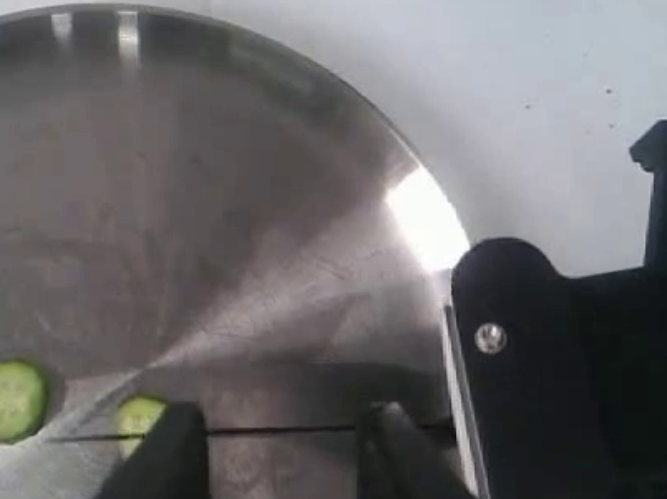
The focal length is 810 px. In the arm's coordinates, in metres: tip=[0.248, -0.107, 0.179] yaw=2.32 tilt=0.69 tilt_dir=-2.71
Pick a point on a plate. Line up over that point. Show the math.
Plate: at (246, 68)
Going straight down, the gripper lands at: (154, 477)
Error right in the image ≈ 0.028 m
Error up in the image ≈ 0.152 m
Image right, in the arm's axes = (cos(yaw), sin(yaw)) = (cos(2.32), sin(2.32)) = (-0.681, 0.732)
Image up, in the arm's axes = (-sin(yaw), cos(yaw)) = (-0.732, -0.681)
Move = error right × image right + error up × image up = 0.028 × (-0.681, 0.732) + 0.152 × (-0.732, -0.681) = (-0.130, -0.083) m
Goal = tip + move = (0.248, -0.107) + (-0.130, -0.083) = (0.118, -0.190) m
Distance to move = √((-0.130)² + (-0.083)²) = 0.154 m
Lined up before the move (within 0.02 m)? 0.154 ≥ 0.02, so no
